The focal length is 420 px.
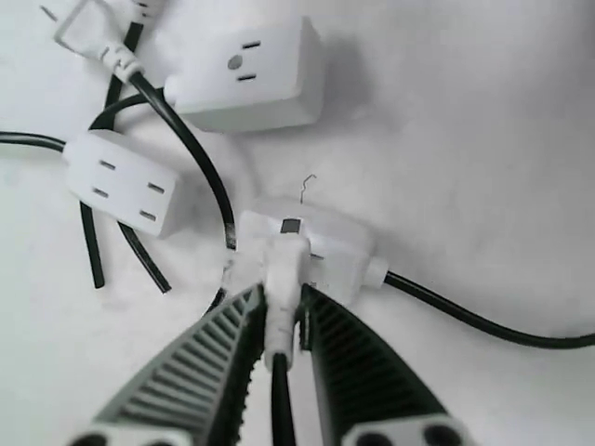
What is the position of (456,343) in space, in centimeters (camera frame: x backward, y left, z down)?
(-16.6, -6.2, 4.7)

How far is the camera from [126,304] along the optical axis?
21.8 cm

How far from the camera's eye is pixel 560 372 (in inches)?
6.12

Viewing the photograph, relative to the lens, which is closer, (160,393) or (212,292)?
(160,393)

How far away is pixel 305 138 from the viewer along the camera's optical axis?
164 millimetres

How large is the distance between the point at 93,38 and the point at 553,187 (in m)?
0.176

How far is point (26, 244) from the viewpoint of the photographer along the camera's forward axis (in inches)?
9.06

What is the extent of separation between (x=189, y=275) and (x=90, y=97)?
0.304 feet

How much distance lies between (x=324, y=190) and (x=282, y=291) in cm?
5.5

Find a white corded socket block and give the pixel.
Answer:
(314,242)

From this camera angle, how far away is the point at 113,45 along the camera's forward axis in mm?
161

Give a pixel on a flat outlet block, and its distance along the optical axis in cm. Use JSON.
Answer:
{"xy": [122, 181], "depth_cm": 16.9}

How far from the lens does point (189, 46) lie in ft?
0.555

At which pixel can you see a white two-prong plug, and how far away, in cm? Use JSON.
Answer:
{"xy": [284, 269], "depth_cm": 12.7}

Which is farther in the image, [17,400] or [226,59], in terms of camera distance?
[17,400]

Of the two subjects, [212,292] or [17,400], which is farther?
[17,400]

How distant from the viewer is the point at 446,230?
155mm

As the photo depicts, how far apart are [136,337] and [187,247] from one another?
0.212 ft

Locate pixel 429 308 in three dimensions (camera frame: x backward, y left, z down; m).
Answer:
(-0.166, -0.052, 0.034)

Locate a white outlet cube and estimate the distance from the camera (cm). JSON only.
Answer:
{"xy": [246, 75], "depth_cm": 13.8}

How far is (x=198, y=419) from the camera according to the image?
81mm
